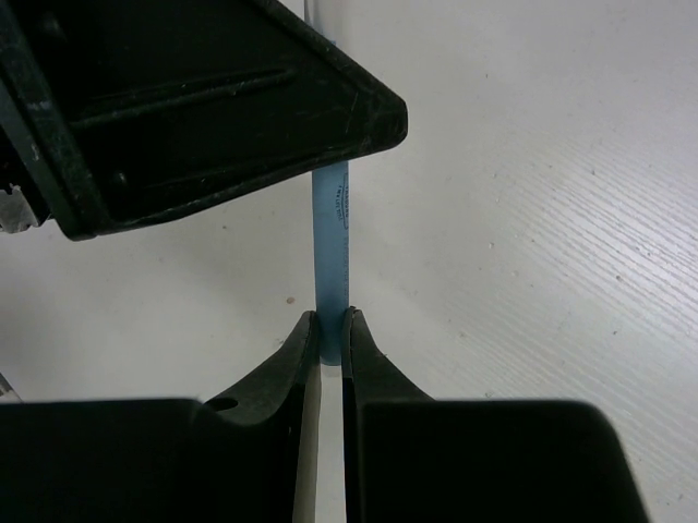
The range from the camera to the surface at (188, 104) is 9.5 cm.
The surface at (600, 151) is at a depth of 22.4 cm.
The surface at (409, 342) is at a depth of 24.7 cm.
